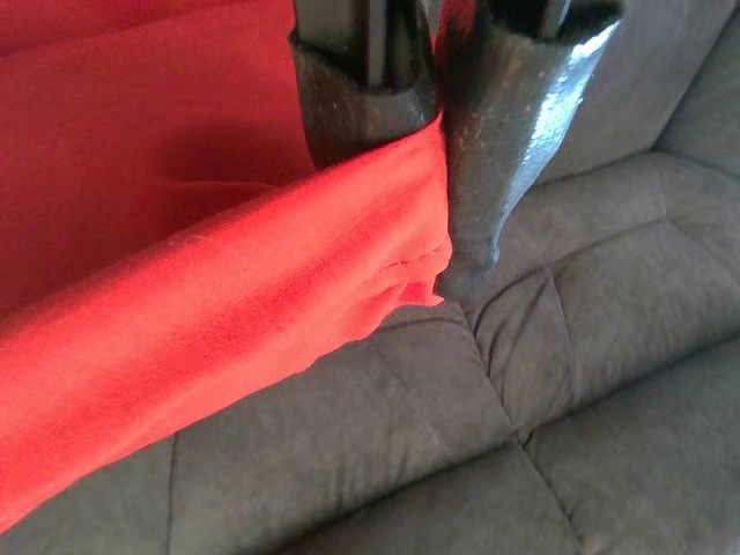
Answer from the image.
camera depth of point (x=399, y=174) (meters) = 0.06
camera depth of point (x=402, y=461) (meters) = 0.55
camera depth of point (x=267, y=474) (meters) = 0.51
